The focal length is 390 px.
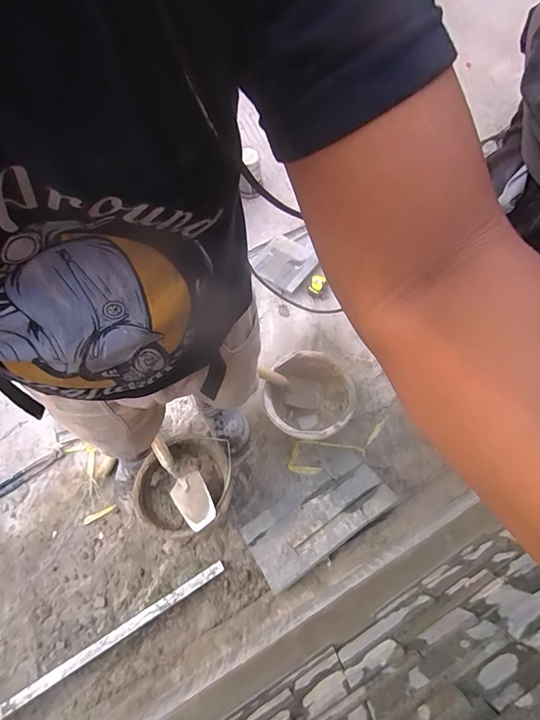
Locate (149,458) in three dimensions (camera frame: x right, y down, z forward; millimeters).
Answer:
(-320, 260, 1041)

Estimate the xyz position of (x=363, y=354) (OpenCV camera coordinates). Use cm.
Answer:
(30.8, -1.6, 130.1)

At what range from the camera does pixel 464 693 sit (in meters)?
0.447

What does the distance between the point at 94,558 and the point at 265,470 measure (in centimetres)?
52.6

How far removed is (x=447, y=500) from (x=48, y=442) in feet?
3.844

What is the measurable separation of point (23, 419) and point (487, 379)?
140.1 cm

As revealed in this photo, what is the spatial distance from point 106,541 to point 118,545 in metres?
0.038

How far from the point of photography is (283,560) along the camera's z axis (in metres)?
0.999

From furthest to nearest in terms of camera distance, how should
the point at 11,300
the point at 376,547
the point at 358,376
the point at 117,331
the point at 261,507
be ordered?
the point at 358,376, the point at 261,507, the point at 376,547, the point at 117,331, the point at 11,300

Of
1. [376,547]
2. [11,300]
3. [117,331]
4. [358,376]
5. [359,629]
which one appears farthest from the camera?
[358,376]

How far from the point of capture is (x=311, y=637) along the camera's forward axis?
2.609 feet

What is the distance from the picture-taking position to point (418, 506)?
106.1cm

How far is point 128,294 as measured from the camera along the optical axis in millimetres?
273

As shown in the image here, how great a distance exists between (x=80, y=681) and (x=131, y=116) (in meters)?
1.243

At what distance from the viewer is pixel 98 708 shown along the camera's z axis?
35.88 inches

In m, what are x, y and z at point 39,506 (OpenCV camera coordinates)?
(-0.659, 0.420, 1.125)

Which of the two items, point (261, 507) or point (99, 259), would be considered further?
point (261, 507)

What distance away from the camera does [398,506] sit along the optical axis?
3.543ft

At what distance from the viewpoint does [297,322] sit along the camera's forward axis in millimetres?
1347

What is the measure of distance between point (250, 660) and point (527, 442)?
0.898 m

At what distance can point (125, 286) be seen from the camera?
26.9 cm

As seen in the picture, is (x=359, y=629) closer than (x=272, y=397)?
Yes

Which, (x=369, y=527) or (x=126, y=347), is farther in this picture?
(x=369, y=527)
